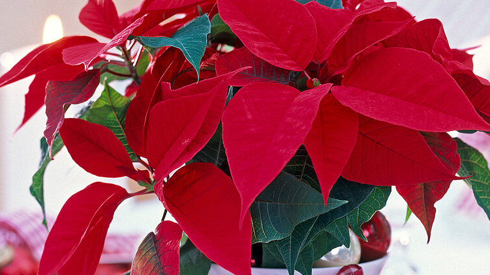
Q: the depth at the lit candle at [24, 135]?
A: Approx. 112.4 cm
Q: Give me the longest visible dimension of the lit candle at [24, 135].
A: Approx. 20.3 cm
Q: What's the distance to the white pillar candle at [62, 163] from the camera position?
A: Approx. 111.7 cm
